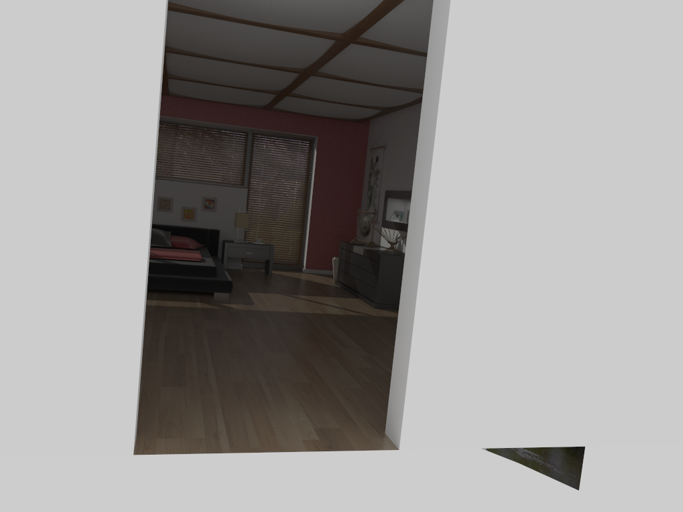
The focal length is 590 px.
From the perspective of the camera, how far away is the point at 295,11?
3.78 meters

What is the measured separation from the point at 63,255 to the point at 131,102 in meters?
0.66

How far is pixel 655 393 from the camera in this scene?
10.5 ft

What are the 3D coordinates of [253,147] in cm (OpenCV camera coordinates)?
(-134, -164, 895)

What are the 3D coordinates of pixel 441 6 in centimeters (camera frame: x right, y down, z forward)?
(46, -115, 273)

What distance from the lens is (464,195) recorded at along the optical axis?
2.76 meters

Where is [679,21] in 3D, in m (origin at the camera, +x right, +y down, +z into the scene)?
(1.69, -1.18, 2.96)

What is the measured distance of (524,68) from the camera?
2765mm

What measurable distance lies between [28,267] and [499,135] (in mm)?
2104

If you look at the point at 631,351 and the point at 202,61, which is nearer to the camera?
the point at 631,351

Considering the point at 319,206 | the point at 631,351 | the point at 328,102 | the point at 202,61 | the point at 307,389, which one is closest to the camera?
the point at 631,351

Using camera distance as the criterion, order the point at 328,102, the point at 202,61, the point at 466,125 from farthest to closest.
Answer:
the point at 328,102, the point at 202,61, the point at 466,125

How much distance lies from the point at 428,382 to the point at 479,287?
0.51 m

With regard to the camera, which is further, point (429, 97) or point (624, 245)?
point (624, 245)

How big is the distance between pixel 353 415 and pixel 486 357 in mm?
815

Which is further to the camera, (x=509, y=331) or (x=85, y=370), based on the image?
(x=509, y=331)

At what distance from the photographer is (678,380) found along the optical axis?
3.22m

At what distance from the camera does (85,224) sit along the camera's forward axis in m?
2.33

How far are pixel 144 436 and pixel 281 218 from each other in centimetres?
664

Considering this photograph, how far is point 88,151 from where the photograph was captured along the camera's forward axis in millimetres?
2307

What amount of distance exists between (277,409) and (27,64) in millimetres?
2009

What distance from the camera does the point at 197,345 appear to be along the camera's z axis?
14.2 ft

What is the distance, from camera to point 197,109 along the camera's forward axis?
8495mm
